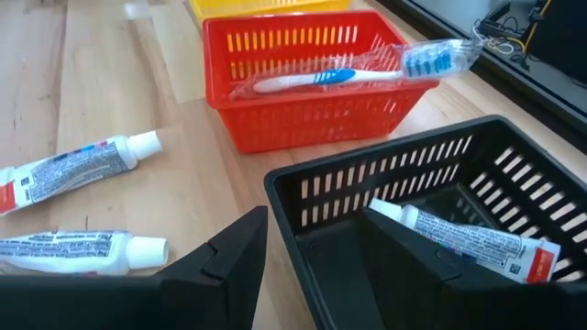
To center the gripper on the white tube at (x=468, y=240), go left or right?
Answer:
right
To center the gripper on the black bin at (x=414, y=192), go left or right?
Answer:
right
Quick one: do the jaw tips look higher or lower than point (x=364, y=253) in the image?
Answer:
higher
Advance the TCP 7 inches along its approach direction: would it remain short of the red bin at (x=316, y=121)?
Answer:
no
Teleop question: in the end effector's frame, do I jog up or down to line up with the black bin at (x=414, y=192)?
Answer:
down
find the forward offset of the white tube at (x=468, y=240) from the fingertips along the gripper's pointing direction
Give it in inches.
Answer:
1.6 inches
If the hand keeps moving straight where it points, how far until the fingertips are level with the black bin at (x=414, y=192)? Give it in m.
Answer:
0.081 meters
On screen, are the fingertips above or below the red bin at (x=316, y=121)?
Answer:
below
